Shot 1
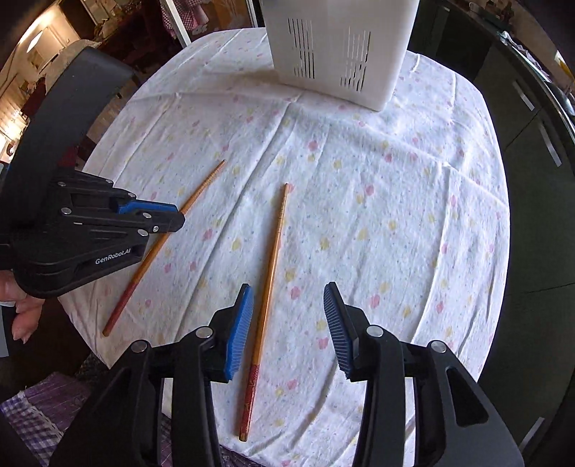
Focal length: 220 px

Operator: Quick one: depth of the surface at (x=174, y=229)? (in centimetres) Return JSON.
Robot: {"answer_cm": 17.7}
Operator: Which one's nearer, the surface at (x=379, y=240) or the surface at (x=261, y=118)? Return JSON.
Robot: {"answer": "surface at (x=379, y=240)"}
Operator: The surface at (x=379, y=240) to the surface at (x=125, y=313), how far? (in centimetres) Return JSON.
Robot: {"answer_cm": 24.7}
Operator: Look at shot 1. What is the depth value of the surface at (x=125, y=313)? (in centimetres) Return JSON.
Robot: {"answer_cm": 17.1}
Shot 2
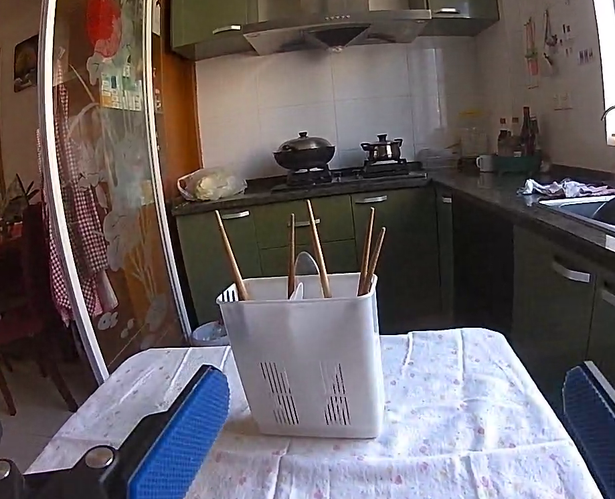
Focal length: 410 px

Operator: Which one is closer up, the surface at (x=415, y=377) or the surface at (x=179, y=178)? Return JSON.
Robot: {"answer": "surface at (x=415, y=377)"}
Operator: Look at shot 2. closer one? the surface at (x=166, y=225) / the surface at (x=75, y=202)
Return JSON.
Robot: {"answer": "surface at (x=75, y=202)"}
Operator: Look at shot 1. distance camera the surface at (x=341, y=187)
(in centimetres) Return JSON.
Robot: {"answer_cm": 18.0}
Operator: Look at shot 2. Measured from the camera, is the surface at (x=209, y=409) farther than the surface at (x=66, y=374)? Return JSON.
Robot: {"answer": false}
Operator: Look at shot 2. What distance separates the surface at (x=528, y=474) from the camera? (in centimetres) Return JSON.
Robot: {"answer_cm": 28.3}
